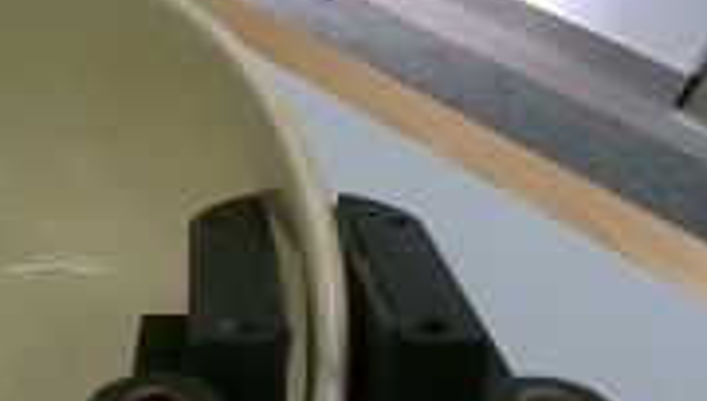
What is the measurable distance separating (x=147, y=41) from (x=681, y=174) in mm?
1708

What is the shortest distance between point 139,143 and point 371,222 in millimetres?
67

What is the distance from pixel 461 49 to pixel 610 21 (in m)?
0.30

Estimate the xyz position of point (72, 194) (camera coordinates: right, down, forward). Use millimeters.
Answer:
(-55, -1, 162)

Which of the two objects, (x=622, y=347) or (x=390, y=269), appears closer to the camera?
(x=390, y=269)

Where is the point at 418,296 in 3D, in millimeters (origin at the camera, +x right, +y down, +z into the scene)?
(6, 9, 81)

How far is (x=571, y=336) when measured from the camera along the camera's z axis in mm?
375

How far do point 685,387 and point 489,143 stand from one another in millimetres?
184

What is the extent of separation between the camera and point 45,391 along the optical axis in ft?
0.53

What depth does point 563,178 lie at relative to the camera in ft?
1.61

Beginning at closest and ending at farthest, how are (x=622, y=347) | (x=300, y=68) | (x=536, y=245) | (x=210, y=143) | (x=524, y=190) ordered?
(x=210, y=143)
(x=622, y=347)
(x=536, y=245)
(x=524, y=190)
(x=300, y=68)

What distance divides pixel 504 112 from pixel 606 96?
234 mm

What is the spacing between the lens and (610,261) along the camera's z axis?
16.44 inches

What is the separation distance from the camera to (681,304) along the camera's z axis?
405 millimetres

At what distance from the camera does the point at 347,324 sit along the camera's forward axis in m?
0.09

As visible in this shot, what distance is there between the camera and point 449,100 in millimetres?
1766

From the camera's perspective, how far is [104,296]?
16.4cm

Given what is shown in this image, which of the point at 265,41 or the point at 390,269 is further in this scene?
the point at 265,41

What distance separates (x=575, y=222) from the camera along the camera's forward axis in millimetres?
459

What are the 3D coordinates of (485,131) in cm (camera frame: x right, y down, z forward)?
(7.4, -4.0, 51.5)

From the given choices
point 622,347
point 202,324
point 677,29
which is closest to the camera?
point 202,324

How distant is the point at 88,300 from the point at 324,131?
0.29m

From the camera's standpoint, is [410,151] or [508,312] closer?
[508,312]
